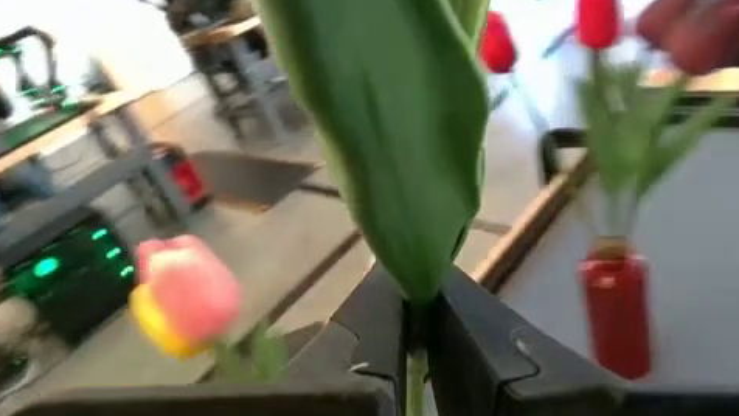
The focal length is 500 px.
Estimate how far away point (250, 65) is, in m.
3.252
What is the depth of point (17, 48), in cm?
252.5
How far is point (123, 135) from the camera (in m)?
2.608
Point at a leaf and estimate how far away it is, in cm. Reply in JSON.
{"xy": [368, 41], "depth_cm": 7.0}
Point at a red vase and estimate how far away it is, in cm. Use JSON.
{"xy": [614, 273], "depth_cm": 40.1}
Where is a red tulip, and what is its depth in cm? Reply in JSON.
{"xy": [600, 17], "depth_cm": 31.2}
